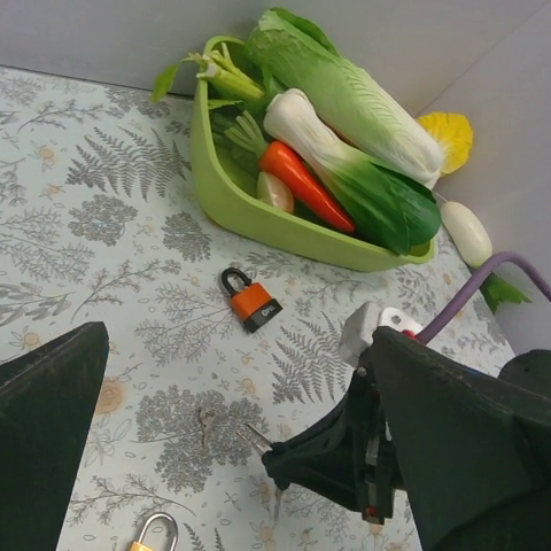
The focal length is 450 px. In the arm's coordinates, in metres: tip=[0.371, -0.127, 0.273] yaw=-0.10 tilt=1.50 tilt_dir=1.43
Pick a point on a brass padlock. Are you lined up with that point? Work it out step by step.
Brass padlock: at (157, 517)
Where the gripper would land if it went straight down: (59, 472)
Error right in the picture ≈ 0.077 m
Error up in the picture ≈ -0.023 m
Picture right, in the arm's axes = (cos(yaw), sin(yaw)) = (cos(-0.10), sin(-0.10)) = (0.995, -0.100)
Picture up, in the arm's axes = (-sin(yaw), cos(yaw)) = (0.100, 0.995)
Move = error right * picture right + error up * picture up = 0.077 * (0.995, -0.100) + (-0.023) * (0.100, 0.995) = (0.074, -0.031) m
New position = tip + move = (0.371, -0.127) + (0.074, -0.031) = (0.445, -0.158) m
Length of the move = sqrt(0.074^2 + (-0.031)^2) = 0.080 m
Lined up (within 0.02 m)? 0.080 >= 0.02, so no
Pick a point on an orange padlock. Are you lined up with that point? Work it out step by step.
Orange padlock: at (253, 303)
Where the gripper would land if it went straight down: (59, 472)
Error right in the picture ≈ 0.148 m
Error up in the picture ≈ 0.178 m
Picture right, in the arm's axes = (cos(yaw), sin(yaw)) = (cos(-0.10), sin(-0.10)) = (0.995, -0.100)
Picture up, in the arm's axes = (-sin(yaw), cos(yaw)) = (0.100, 0.995)
Move = error right * picture right + error up * picture up = 0.148 * (0.995, -0.100) + 0.178 * (0.100, 0.995) = (0.165, 0.162) m
New position = tip + move = (0.371, -0.127) + (0.165, 0.162) = (0.536, 0.035) m
Length of the move = sqrt(0.165^2 + 0.162^2) = 0.231 m
Lined up (within 0.02 m)? 0.231 >= 0.02, so no
